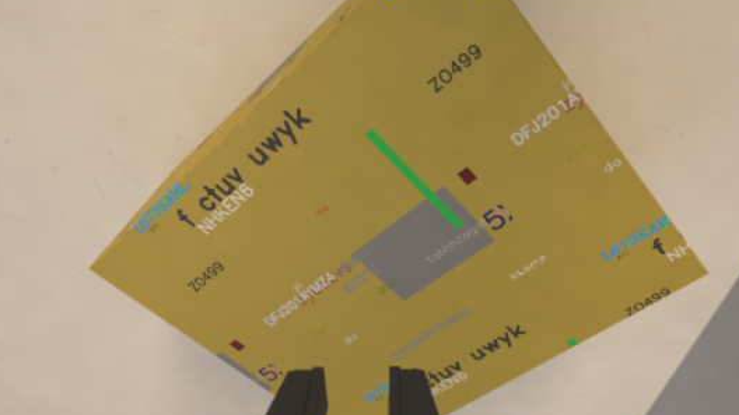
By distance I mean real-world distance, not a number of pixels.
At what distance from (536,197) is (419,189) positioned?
0.040m

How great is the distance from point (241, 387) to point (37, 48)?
23.2 centimetres

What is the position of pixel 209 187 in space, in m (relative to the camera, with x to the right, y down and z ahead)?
(-0.055, -0.007, 0.181)

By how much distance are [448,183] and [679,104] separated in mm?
141

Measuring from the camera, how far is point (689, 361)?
1557mm

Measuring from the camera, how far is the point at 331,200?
0.593ft

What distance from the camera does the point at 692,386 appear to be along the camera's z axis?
1.611 meters

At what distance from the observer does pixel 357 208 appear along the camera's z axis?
182mm

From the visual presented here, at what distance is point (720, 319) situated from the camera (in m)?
1.467

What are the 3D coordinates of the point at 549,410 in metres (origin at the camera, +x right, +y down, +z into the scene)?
(0.124, 0.140, 0.350)

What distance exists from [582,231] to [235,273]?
12.8cm

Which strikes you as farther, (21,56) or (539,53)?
(21,56)

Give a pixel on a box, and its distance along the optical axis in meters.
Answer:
[403, 210], 0.181 meters

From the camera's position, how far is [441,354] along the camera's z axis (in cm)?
21.5

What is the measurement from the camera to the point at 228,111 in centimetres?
25.5

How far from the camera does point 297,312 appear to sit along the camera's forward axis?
207mm
